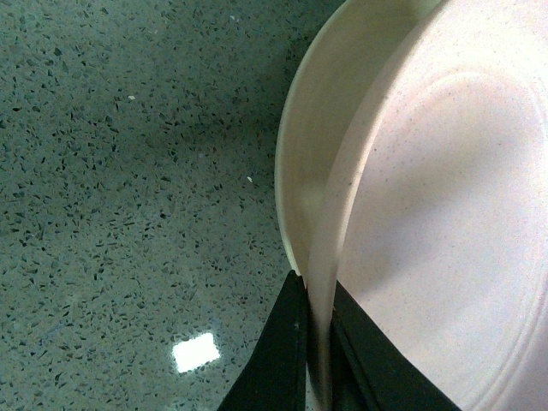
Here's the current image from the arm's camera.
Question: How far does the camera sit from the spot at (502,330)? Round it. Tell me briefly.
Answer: Its depth is about 17 cm.

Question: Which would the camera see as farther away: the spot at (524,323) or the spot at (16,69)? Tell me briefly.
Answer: The spot at (524,323) is the farther one.

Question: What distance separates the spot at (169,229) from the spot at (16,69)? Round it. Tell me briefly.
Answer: approx 9 cm

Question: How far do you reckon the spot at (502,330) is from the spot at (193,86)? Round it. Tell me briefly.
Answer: Somewhere around 19 cm.

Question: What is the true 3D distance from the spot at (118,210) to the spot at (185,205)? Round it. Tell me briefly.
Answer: Just about 3 cm.

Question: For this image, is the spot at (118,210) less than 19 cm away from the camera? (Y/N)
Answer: Y

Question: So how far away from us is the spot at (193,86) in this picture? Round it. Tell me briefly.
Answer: I'd estimate 16 cm.

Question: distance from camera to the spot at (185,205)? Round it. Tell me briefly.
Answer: The depth is 16 cm.

